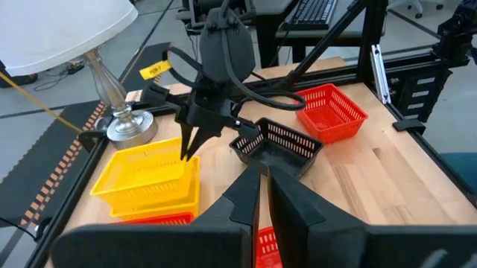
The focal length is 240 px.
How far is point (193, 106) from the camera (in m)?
0.306
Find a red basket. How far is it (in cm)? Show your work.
Pixel: (332, 117)
Opposite edges: (301, 91), (351, 135)
Size in pixels = √((351 - 301)² + (135 - 91)²) = 67 px
Real size ≈ 15.9 cm
Depth = focal length · real size / size in pixels = 240 · 15.9 / 67 = 57.0 cm
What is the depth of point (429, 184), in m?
0.413
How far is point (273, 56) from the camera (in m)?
0.895
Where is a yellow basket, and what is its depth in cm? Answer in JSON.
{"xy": [136, 164], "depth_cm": 48.3}
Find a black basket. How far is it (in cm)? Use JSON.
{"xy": [282, 148], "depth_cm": 53.2}
